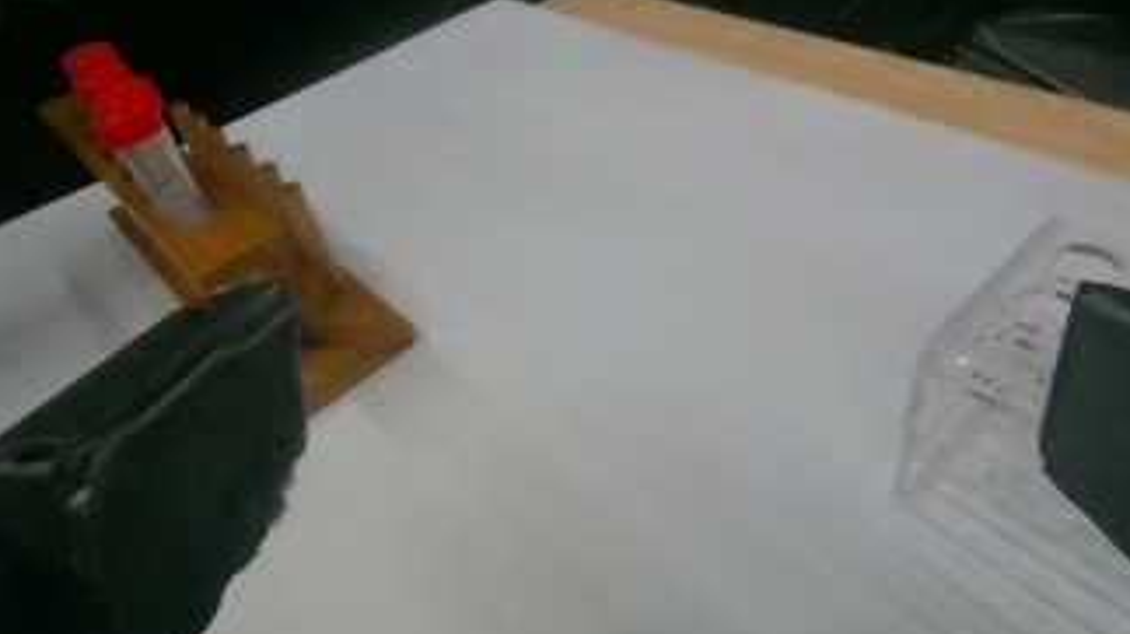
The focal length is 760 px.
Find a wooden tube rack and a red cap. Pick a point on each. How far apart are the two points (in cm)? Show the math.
Wooden tube rack: pixel (264, 243), depth ≈ 27.6 cm
Red cap: pixel (127, 99), depth ≈ 27.3 cm
Gap in the image plane ≈ 7.1 cm
Depth gap = 27.6 − 27.3 = 0.3 cm
Total distance = √(gap in the image plane² + depth gap²) = √(7.1² + 0.3²) = 7.1 cm
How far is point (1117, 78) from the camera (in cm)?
155.8
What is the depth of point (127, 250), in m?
0.448
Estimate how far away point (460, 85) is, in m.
0.549
